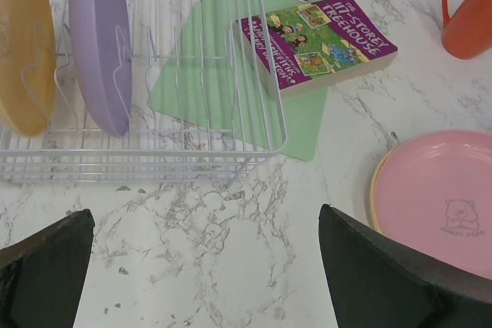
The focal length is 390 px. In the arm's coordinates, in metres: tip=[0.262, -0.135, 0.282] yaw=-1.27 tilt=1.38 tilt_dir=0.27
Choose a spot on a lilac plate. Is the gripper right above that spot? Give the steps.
Lilac plate: pixel (99, 26)
Spot straight below the gripper: (169, 318)
Offset right in the picture ≈ -0.072 m
Offset up in the picture ≈ 0.187 m
Picture right, in the arm's axes = (cos(yaw), sin(yaw)) = (cos(-1.27), sin(-1.27)) = (0.296, -0.955)
Picture up, in the arm's axes = (-sin(yaw), cos(yaw)) = (0.955, 0.296)
Move = offset right × picture right + offset up × picture up = -0.072 × (0.296, -0.955) + 0.187 × (0.955, 0.296) = (0.157, 0.124) m
Target = tip + move = (0.262, -0.135) + (0.157, 0.124) = (0.419, -0.011) m
Length of the move = √(0.157² + 0.124²) = 0.200 m
Lined up (within 0.02 m)? 0.200 ≥ 0.02, so no
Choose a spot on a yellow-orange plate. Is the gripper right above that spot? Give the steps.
Yellow-orange plate: pixel (6, 13)
Spot straight below the gripper: (169, 318)
Offset right in the picture ≈ -0.178 m
Offset up in the picture ≈ 0.260 m
Picture right, in the arm's axes = (cos(yaw), sin(yaw)) = (cos(-1.27), sin(-1.27)) = (0.296, -0.955)
Picture up, in the arm's axes = (-sin(yaw), cos(yaw)) = (0.955, 0.296)
Move = offset right × picture right + offset up × picture up = -0.178 × (0.296, -0.955) + 0.260 × (0.955, 0.296) = (0.196, 0.247) m
Target = tip + move = (0.262, -0.135) + (0.196, 0.247) = (0.458, 0.112) m
Length of the move = √(0.196² + 0.247²) = 0.315 m
Lined up (within 0.02 m)? 0.315 ≥ 0.02, so no
